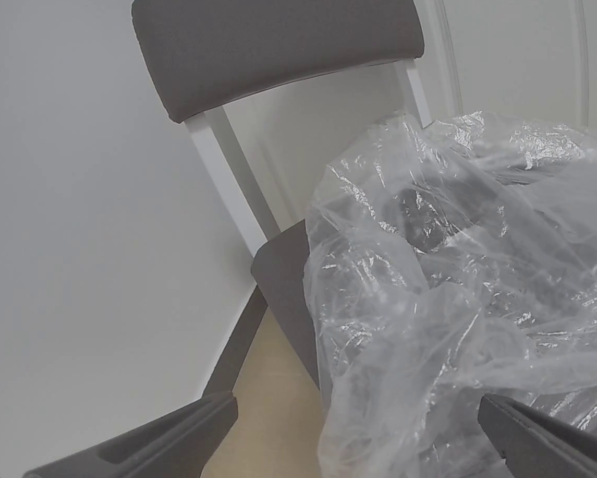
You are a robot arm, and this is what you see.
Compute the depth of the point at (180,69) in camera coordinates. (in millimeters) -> 253 mm
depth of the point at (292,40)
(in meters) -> 0.286 m
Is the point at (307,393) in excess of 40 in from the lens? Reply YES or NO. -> NO
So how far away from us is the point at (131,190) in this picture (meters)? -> 0.589 m
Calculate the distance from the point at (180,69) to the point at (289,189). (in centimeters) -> 40.6 cm
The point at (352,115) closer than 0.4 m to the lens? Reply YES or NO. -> NO
